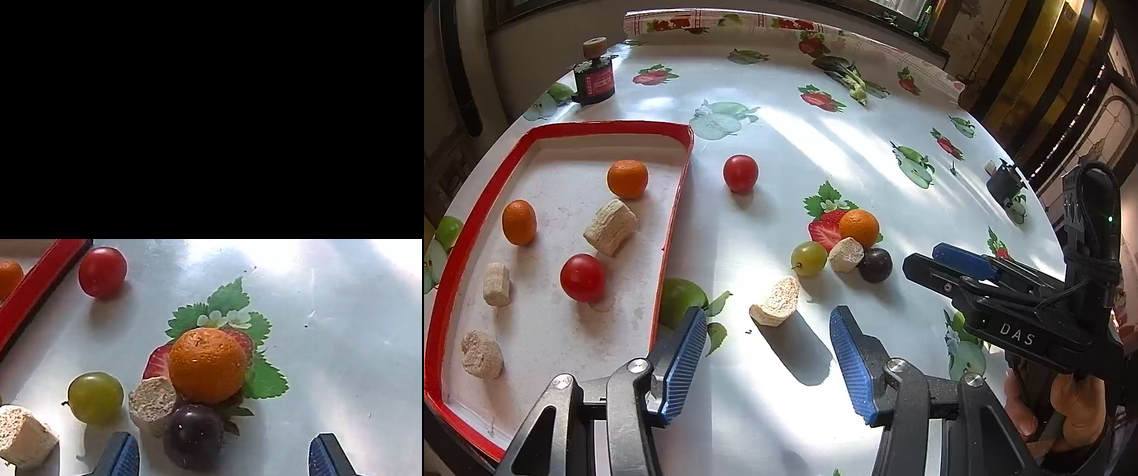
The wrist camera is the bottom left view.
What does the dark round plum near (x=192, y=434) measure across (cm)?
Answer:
About 2.4 cm.
